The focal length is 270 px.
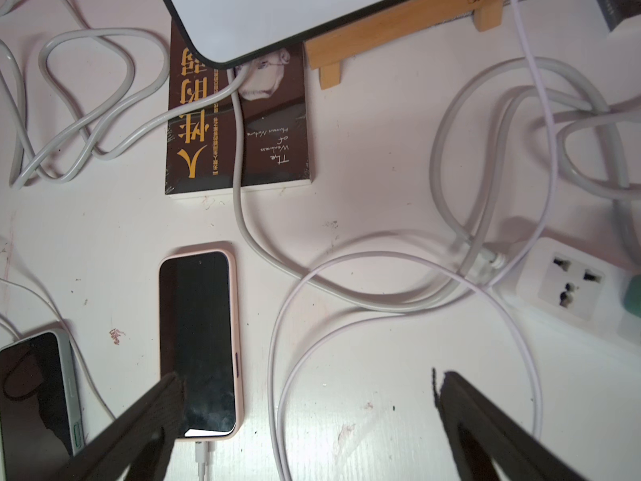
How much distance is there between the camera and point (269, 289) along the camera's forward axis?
0.804 feet

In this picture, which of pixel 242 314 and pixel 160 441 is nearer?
pixel 160 441

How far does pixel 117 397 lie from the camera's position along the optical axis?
0.246 metres

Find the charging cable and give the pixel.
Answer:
(202, 452)

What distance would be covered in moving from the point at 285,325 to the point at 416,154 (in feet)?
0.609

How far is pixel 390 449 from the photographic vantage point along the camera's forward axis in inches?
8.49

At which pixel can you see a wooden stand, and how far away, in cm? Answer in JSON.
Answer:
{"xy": [385, 33], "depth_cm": 21.9}

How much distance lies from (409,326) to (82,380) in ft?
1.029

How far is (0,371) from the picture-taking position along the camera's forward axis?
0.249m

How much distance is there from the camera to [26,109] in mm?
312

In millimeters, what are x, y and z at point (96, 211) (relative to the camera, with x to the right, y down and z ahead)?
(-243, -29, 278)

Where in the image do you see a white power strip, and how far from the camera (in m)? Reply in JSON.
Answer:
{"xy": [576, 283], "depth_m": 0.194}

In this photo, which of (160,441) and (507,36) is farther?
(507,36)

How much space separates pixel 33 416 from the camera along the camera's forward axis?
0.791ft

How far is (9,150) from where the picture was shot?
12.06 inches

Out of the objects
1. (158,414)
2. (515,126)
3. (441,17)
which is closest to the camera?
(158,414)

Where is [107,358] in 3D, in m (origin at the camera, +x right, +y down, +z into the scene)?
(-0.209, 0.107, 0.253)

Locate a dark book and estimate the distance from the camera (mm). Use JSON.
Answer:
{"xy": [198, 124], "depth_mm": 266}

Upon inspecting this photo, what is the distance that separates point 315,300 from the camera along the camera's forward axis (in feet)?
0.783

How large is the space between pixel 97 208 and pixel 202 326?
0.178 metres

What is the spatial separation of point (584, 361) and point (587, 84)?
208mm
